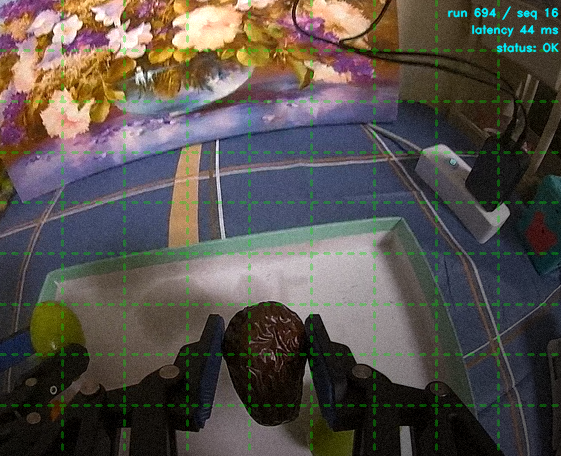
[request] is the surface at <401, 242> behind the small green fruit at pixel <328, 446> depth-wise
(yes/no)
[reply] yes
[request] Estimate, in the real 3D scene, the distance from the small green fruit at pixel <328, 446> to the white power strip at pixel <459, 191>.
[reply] 0.246 metres
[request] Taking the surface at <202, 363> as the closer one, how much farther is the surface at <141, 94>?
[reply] 0.182 metres
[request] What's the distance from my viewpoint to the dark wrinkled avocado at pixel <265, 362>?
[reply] 0.091 metres
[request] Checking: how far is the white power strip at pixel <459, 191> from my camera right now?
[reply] 0.222 metres
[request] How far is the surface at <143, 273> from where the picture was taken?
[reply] 0.183 metres
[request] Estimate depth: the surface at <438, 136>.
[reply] 0.335 metres
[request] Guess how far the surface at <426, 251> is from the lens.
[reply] 0.201 metres
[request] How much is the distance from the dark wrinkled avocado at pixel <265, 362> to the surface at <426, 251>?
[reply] 0.173 metres
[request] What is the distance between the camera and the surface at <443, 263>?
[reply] 0.192 metres
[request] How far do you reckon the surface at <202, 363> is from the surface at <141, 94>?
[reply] 0.306 metres
